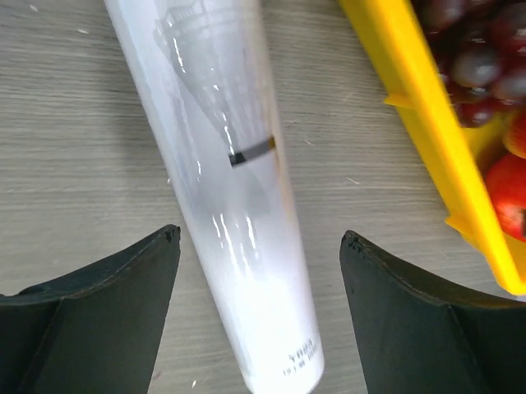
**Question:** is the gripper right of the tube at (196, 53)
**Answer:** Yes.

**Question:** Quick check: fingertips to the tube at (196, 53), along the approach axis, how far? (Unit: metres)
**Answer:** ~0.043 m.

